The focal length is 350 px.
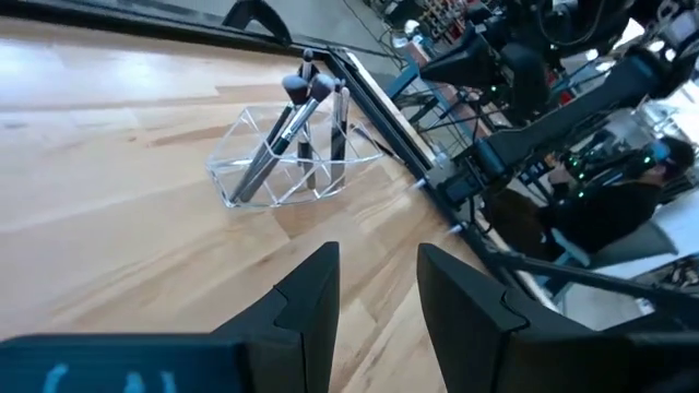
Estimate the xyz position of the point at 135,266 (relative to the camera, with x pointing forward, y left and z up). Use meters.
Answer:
(0.241, 0.148, -0.046)

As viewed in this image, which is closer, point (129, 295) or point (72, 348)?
point (72, 348)

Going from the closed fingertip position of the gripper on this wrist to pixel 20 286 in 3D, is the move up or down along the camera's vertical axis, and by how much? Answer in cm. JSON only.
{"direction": "down", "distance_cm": 2.9}

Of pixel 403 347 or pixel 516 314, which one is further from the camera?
pixel 403 347

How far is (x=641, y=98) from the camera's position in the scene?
530 millimetres

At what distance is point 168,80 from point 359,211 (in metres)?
0.271

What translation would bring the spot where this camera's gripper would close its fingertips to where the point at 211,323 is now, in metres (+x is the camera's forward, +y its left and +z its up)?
(0.145, 0.112, -0.071)

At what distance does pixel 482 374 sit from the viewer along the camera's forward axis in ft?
0.221

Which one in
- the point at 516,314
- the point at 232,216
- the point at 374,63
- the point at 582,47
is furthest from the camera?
the point at 374,63

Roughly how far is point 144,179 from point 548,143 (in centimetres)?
57.2

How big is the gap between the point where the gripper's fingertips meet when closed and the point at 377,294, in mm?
306

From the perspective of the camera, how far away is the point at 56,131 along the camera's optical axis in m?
0.257

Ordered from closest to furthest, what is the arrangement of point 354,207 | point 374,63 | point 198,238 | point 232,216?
point 198,238 < point 232,216 < point 354,207 < point 374,63

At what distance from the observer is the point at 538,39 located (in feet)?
1.210

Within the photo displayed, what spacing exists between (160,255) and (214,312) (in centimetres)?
5.8

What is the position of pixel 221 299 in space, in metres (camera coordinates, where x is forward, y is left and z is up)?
(0.271, 0.100, -0.077)

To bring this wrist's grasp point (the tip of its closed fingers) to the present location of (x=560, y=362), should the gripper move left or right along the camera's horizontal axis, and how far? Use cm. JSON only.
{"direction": "right", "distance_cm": 1.8}

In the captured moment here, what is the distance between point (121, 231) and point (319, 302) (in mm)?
239

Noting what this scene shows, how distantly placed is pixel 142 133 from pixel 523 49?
380mm

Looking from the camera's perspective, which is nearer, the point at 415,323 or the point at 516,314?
the point at 516,314

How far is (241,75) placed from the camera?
47.2 centimetres

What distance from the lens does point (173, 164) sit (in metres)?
0.313

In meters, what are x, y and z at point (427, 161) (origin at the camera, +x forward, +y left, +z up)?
(0.722, -0.154, 0.079)

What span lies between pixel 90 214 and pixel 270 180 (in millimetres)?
176

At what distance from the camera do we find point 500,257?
0.650 metres

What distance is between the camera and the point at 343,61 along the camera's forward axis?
722 millimetres

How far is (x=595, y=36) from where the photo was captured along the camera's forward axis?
1.182 feet
